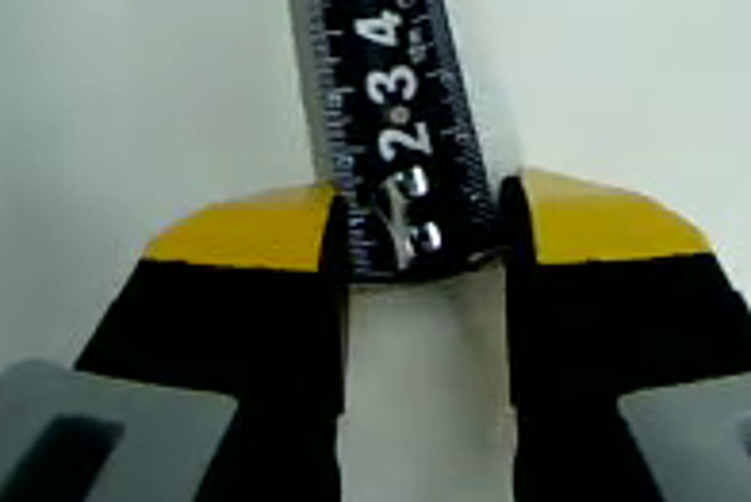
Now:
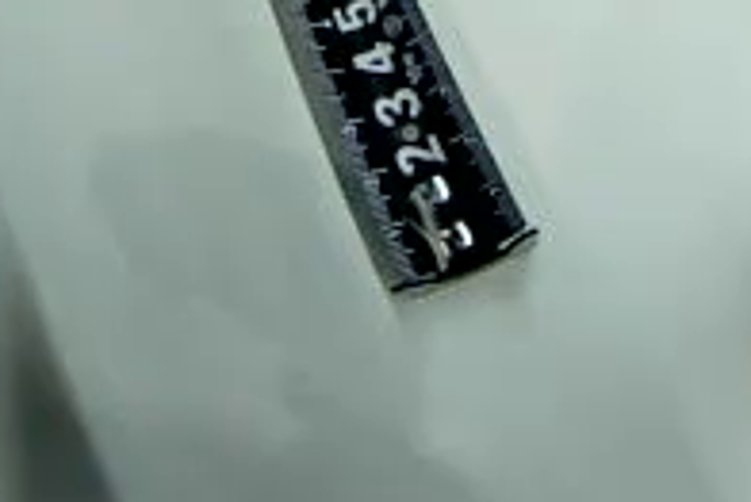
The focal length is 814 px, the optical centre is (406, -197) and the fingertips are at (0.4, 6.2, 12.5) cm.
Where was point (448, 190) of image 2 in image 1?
[426, 186]
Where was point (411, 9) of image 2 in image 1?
out of view
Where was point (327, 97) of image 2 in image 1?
[319, 58]
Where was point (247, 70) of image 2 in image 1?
[241, 12]
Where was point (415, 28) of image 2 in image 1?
[429, 4]
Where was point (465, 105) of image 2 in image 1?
[464, 97]
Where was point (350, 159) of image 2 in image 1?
[329, 130]
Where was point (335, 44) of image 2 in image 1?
[339, 3]
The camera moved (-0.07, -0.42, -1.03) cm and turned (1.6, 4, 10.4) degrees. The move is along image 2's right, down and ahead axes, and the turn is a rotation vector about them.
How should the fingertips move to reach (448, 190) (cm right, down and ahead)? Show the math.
In image 1: (426, 186)
Lens distortion: too large to triangulate
Estimated depth: about 12.5 cm
Right of the camera: about 0.7 cm
Down from the camera: about 6.5 cm
Offset = (right, down, depth) - fingertips = (0.7, 6.5, 12.5) - (0.4, 6.2, 12.5) = (0.3, 0.3, 0.0) cm
Between the fingers? yes
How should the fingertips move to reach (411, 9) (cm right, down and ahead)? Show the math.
In image 1: out of view, so can't triangulate
Estimated depth: about 14.7 cm
Right of the camera = (x - centre x) * depth / focal length = (411 - 406) * 14.7 / 814 = 0.1 cm
Down from the camera = (y - centre y) * depth / focal length = (9 - (-197)) * 14.7 / 814 = 3.7 cm
Offset = (right, down, depth) - fingertips = (0.1, 3.7, 14.7) - (0.4, 6.2, 12.5) = (-0.3, -2.5, 2.2) cm
Between the fingers? no
